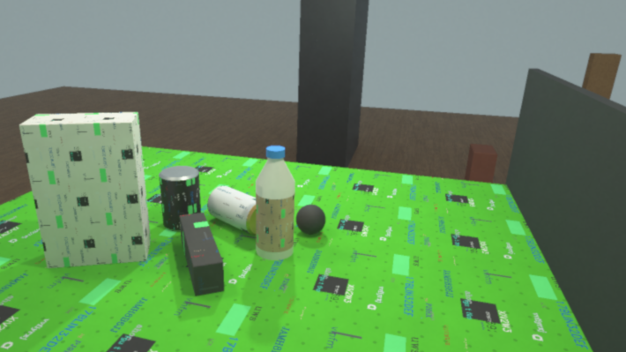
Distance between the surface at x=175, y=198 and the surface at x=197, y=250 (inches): 6.6
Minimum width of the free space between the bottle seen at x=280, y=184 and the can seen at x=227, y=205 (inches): 1.0
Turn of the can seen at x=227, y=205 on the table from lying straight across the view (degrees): 39
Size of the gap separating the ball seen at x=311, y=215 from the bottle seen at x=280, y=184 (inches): 1.4
